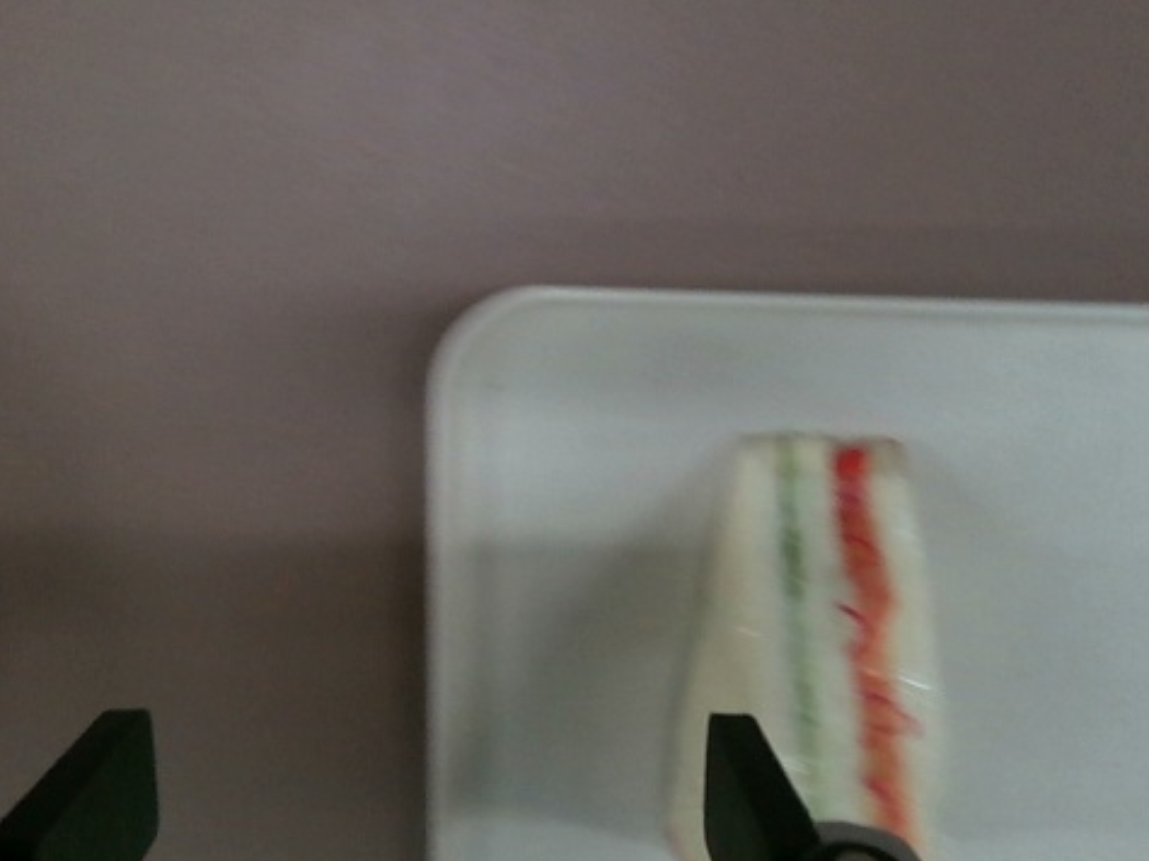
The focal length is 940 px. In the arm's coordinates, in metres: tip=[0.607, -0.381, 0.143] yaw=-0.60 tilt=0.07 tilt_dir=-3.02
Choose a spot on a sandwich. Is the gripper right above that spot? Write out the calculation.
Sandwich: at (828, 656)
Where the gripper would land: (489, 496)
Gap right in the picture ≈ 0.096 m
Gap up in the picture ≈ -0.030 m
Picture right, in the arm's axes = (cos(yaw), sin(yaw)) = (cos(-0.60), sin(-0.60)) = (0.825, -0.565)
Picture up, in the arm's axes = (-sin(yaw), cos(yaw)) = (0.565, 0.825)
Move = gap right × picture right + gap up × picture up = 0.096 × (0.825, -0.565) + (-0.030) × (0.565, 0.825) = (0.062, -0.079) m
Target = tip + move = (0.607, -0.381) + (0.062, -0.079) = (0.669, -0.460) m
Distance to move = √(0.062² + (-0.079)²) = 0.100 m
Lined up (within 0.02 m)? 0.100 ≥ 0.02, so no
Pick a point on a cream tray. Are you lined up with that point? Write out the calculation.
Cream tray: at (1080, 388)
Where the gripper would land: (489, 496)
Gap right in the picture ≈ 0.181 m
Gap up in the picture ≈ 0.035 m
Picture right, in the arm's axes = (cos(yaw), sin(yaw)) = (cos(-0.60), sin(-0.60)) = (0.825, -0.565)
Picture up, in the arm's axes = (-sin(yaw), cos(yaw)) = (0.565, 0.825)
Move = gap right × picture right + gap up × picture up = 0.181 × (0.825, -0.565) + 0.035 × (0.565, 0.825) = (0.169, -0.073) m
Target = tip + move = (0.607, -0.381) + (0.169, -0.073) = (0.776, -0.454) m
Distance to move = √(0.169² + (-0.073)²) = 0.184 m
Lined up (within 0.02 m)? 0.184 ≥ 0.02, so no
